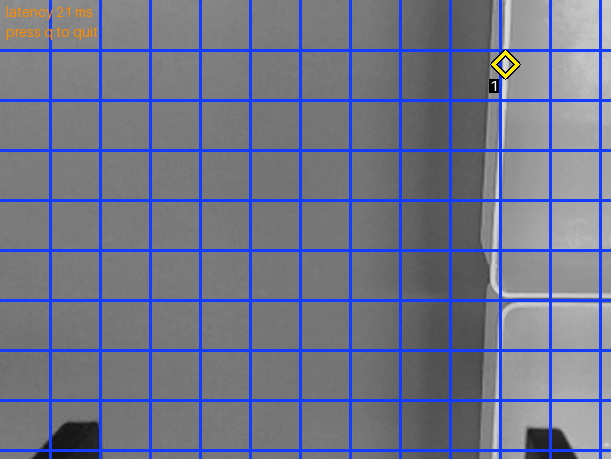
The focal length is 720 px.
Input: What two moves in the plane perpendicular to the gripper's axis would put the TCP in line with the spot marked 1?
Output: 110 mm to the right; 99 mm up
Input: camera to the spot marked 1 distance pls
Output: about 501 mm
